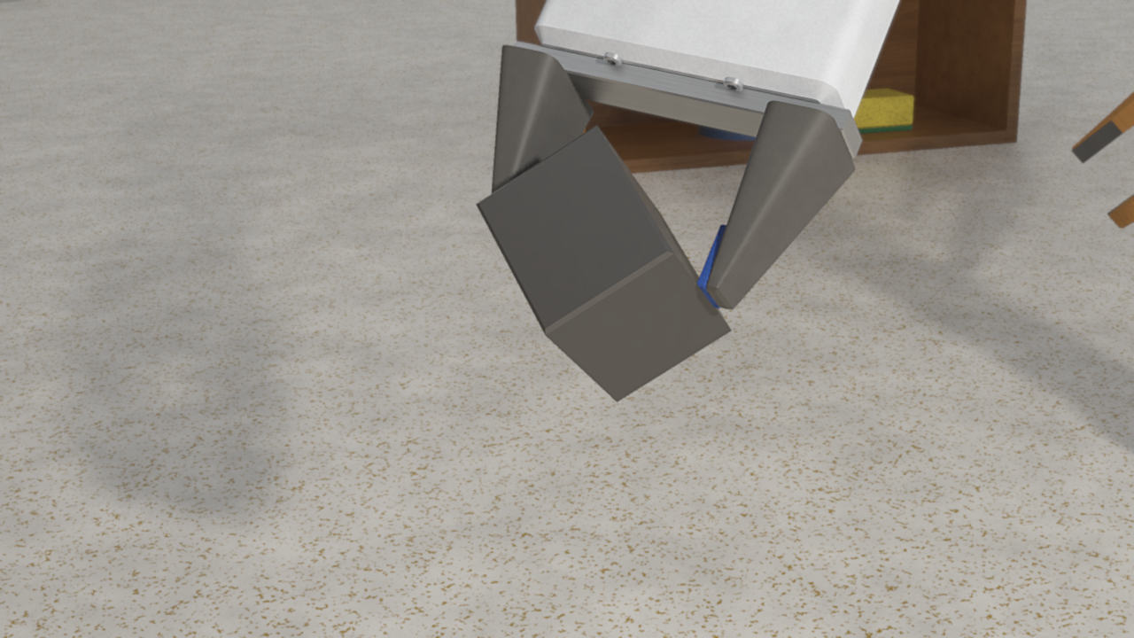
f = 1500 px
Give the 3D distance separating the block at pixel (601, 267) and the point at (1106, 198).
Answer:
1.2 m
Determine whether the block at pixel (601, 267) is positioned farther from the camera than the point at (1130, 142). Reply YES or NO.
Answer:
NO
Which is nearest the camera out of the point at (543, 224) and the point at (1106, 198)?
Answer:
the point at (543, 224)
